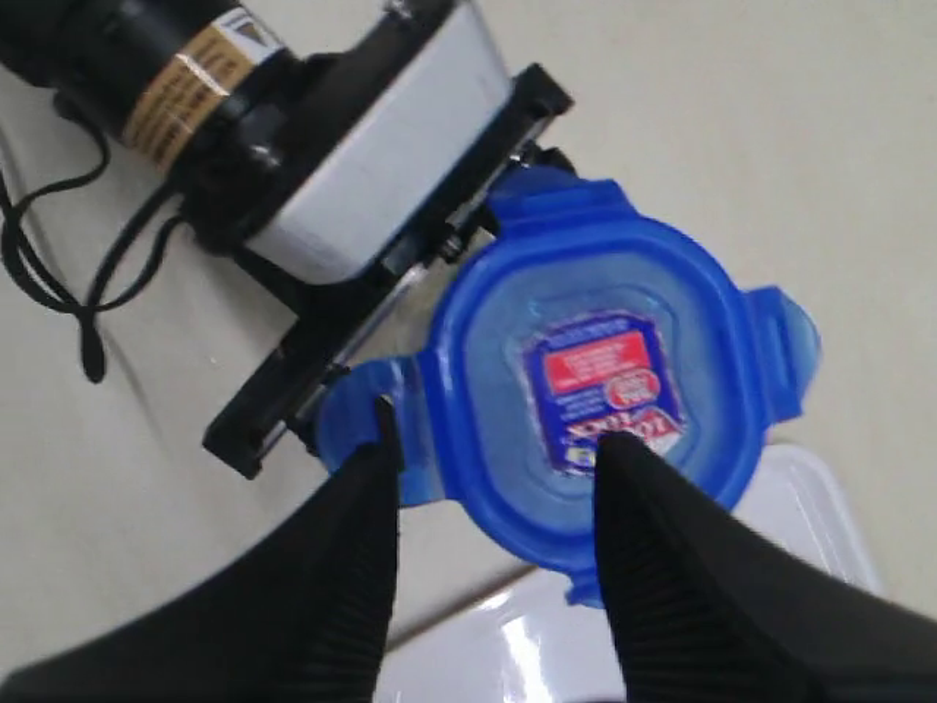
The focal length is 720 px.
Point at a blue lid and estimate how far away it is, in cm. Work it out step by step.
Pixel: (593, 322)
Opposite edges: (441, 305), (738, 498)
Apparent size = √((738 − 441)² + (498 − 305)²) = 354 px
Real size ≈ 8.7 cm
Depth = focal length × real size / apparent size = 720 × 8.7 / 354 = 17.7 cm
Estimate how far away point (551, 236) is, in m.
0.17
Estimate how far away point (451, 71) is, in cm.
16.1
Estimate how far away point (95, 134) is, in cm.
32.4
